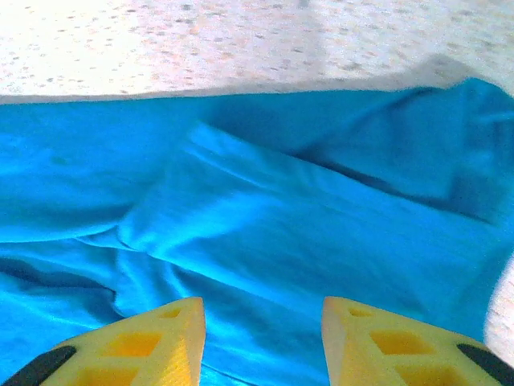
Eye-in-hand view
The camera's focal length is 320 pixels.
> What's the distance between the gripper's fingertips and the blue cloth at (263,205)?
8.0cm.
